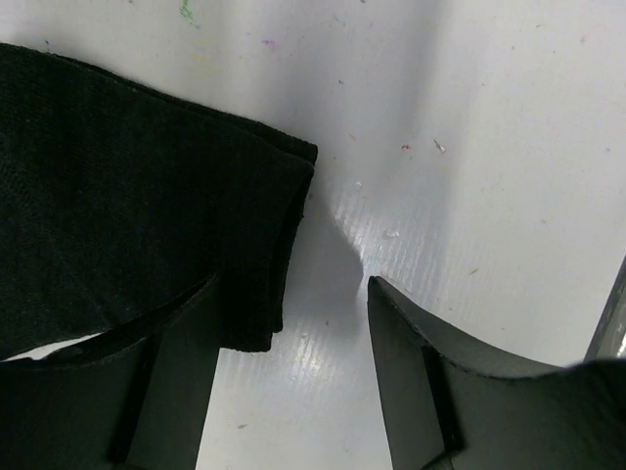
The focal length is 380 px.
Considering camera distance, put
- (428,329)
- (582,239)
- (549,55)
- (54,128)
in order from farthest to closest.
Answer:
(582,239) > (549,55) > (54,128) > (428,329)

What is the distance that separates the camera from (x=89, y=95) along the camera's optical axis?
12.9cm

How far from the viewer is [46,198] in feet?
0.442

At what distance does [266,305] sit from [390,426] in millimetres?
66

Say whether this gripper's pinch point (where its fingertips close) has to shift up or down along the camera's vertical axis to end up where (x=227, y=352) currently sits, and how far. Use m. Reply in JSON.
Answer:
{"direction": "down", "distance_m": 0.031}

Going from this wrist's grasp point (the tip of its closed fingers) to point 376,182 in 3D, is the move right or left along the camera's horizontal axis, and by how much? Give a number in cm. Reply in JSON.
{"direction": "right", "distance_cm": 3.2}

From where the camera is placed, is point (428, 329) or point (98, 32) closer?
point (428, 329)

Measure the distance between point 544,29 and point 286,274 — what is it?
0.471 feet

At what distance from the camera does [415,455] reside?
0.083 m

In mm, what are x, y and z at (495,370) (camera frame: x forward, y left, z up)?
(62, -30, -22)

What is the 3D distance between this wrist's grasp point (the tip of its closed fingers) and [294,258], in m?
0.013

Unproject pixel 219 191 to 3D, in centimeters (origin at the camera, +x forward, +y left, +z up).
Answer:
(14.3, 3.4, 1.7)

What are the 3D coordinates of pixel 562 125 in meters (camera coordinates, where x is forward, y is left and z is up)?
(0.163, -0.108, 0.048)

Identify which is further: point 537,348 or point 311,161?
point 537,348

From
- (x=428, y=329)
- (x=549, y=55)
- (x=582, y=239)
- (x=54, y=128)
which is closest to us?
(x=428, y=329)

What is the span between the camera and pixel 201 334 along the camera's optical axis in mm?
117

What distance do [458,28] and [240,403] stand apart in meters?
0.180

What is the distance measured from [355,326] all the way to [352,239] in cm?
4.0

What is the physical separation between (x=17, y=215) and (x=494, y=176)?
0.612 feet

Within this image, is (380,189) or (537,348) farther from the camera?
(537,348)

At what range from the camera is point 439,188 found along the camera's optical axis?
0.161m

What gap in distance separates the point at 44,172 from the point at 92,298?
49 mm

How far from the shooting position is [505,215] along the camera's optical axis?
16.8cm

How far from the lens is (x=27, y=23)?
0.414 feet

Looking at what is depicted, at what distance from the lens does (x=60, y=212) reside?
0.450 feet

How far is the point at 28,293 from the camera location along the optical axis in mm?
143

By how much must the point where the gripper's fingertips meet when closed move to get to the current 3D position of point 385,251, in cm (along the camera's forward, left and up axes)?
(1.4, -3.8, 1.2)
